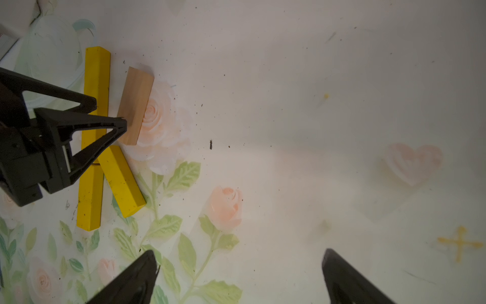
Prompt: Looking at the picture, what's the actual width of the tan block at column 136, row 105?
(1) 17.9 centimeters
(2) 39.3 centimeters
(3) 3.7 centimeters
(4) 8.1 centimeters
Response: 3

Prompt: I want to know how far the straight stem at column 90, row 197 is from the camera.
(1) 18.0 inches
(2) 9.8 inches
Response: 2

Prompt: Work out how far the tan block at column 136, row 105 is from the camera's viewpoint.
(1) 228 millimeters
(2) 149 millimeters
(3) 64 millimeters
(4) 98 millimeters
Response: 1

